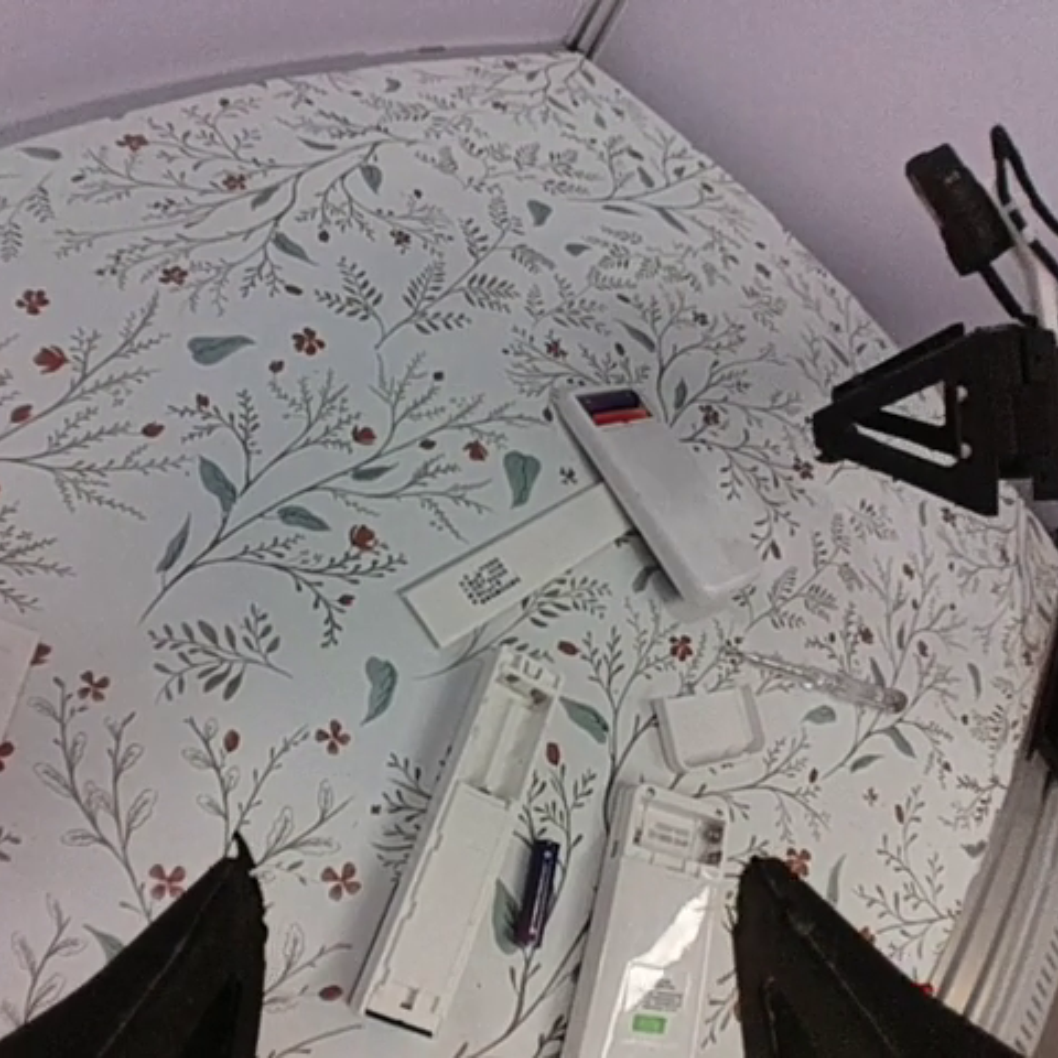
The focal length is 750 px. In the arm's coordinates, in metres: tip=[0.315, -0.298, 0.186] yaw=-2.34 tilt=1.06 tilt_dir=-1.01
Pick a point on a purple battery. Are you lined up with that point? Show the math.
Purple battery: at (536, 902)
Going straight down, the gripper lands at: (303, 917)
Error right in the picture ≈ 0.087 m
Error up in the picture ≈ 0.009 m
Picture right, in the arm's axes = (cos(yaw), sin(yaw)) = (cos(-2.34), sin(-2.34)) = (-0.696, -0.718)
Picture up, in the arm's axes = (-sin(yaw), cos(yaw)) = (0.718, -0.696)
Move = error right × picture right + error up × picture up = 0.087 × (-0.696, -0.718) + 0.009 × (0.718, -0.696) = (-0.054, -0.069) m
Target = tip + move = (0.315, -0.298) + (-0.054, -0.069) = (0.261, -0.367) m
Length of the move = √((-0.054)² + (-0.069)²) = 0.088 m
Lined up (within 0.02 m)? 0.088 ≥ 0.02, so no
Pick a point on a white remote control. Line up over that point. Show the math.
White remote control: at (653, 474)
Going straight down, the gripper lands at: (303, 917)
Error right in the picture ≈ 0.147 m
Error up in the picture ≈ 0.209 m
Picture right, in the arm's axes = (cos(yaw), sin(yaw)) = (cos(-2.34), sin(-2.34)) = (-0.696, -0.718)
Picture up, in the arm's axes = (-sin(yaw), cos(yaw)) = (0.718, -0.696)
Move = error right × picture right + error up × picture up = 0.147 × (-0.696, -0.718) + 0.209 × (0.718, -0.696) = (0.048, -0.251) m
Target = tip + move = (0.315, -0.298) + (0.048, -0.251) = (0.363, -0.549) m
Length of the move = √(0.048² + (-0.251)²) = 0.256 m
Lined up already (within 0.02 m)? 0.256 ≥ 0.02, so no
